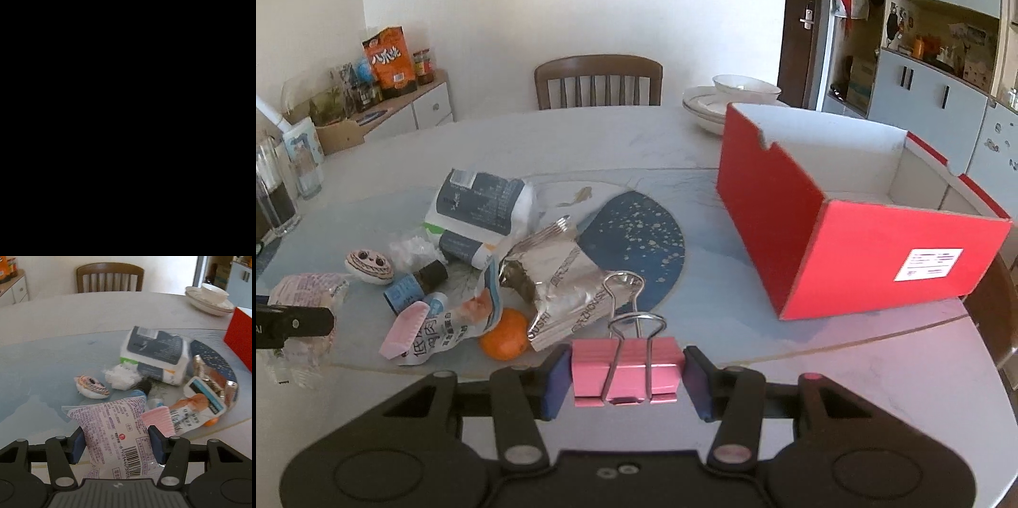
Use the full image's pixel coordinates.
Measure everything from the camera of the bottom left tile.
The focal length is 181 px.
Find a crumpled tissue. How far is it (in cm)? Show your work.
Position in the image: (122, 377)
Edge pixels: (109, 383), (134, 372)
Apparent size = √((134 − 109)² + (383 − 372)²) = 27 px
Actual size ≈ 4.6 cm
Distance from the camera = focal length × actual size ÷ apparent size = 181 × 4.6 ÷ 27 = 30.8 cm
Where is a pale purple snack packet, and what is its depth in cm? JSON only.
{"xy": [117, 430], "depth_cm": 13.7}
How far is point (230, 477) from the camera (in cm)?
5.5
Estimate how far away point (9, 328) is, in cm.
44.2
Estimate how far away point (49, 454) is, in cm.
8.2
